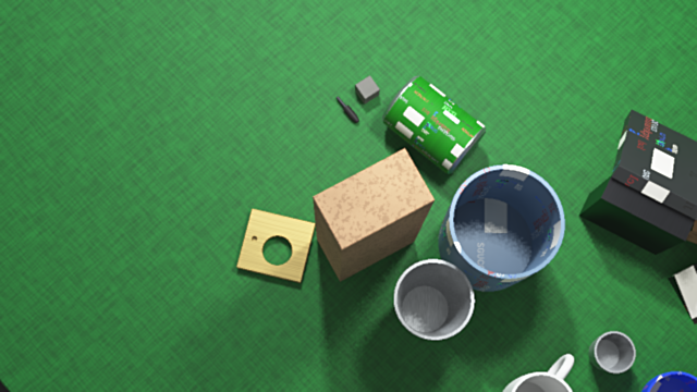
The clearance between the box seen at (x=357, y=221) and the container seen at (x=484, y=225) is 2.6 cm.
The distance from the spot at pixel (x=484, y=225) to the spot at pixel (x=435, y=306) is 11.8 cm.
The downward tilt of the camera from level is 77°.
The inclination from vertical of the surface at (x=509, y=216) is 90°.
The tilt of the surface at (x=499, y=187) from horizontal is 89°.
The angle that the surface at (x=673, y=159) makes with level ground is 43°.
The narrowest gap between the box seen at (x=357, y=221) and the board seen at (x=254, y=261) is 0.6 cm.
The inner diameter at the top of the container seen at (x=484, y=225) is 11.8 cm.
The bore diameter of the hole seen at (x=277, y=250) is 3.7 cm.
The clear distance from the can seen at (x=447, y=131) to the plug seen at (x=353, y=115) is 3.4 cm.
